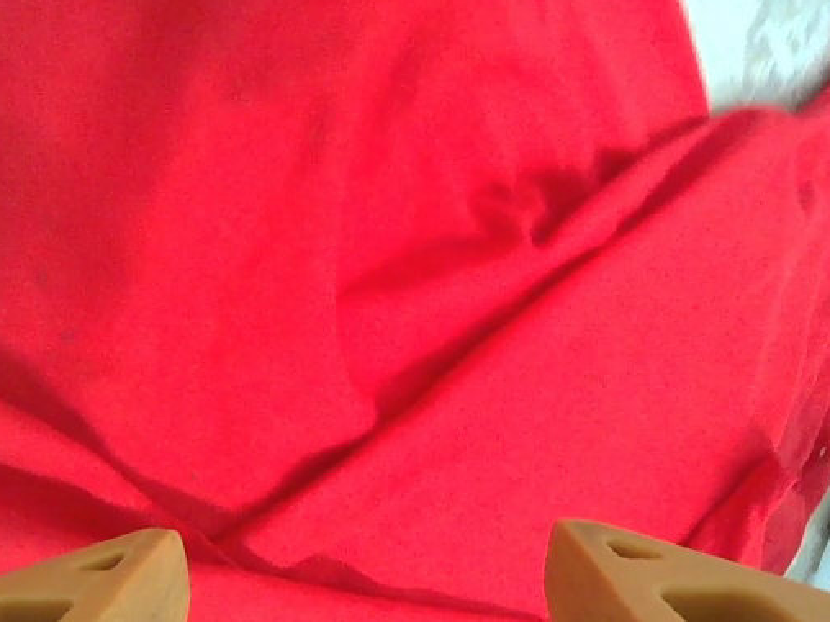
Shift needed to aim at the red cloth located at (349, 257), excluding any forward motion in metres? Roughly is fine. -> 0.00 left; 0.01 up
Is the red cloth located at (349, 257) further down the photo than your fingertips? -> no
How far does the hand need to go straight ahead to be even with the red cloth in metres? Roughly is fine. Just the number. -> 0.09
